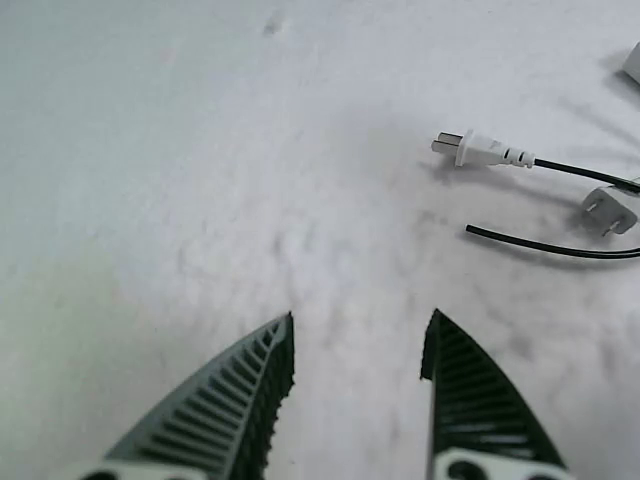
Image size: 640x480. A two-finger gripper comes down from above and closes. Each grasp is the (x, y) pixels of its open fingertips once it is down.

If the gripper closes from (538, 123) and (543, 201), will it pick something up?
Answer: No

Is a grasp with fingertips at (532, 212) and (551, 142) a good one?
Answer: No

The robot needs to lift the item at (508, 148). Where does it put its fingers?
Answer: [[449, 188], [480, 131]]

